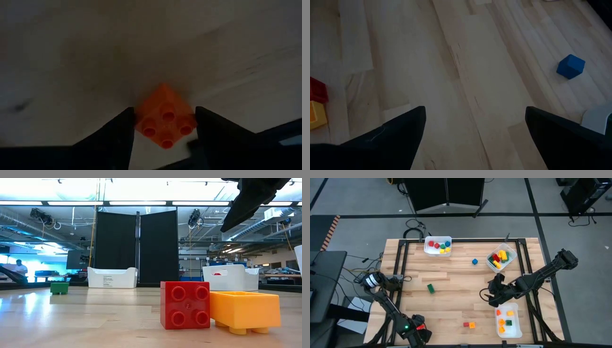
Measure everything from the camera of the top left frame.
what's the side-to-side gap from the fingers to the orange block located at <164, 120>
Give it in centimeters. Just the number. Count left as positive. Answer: 0.2
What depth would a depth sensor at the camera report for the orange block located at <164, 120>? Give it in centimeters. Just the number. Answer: 9.3
